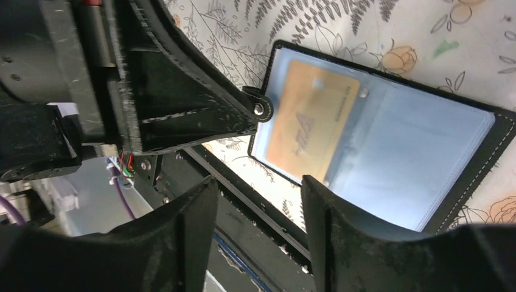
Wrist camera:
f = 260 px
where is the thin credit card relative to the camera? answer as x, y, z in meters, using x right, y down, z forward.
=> (0.041, -0.040, 0.184)
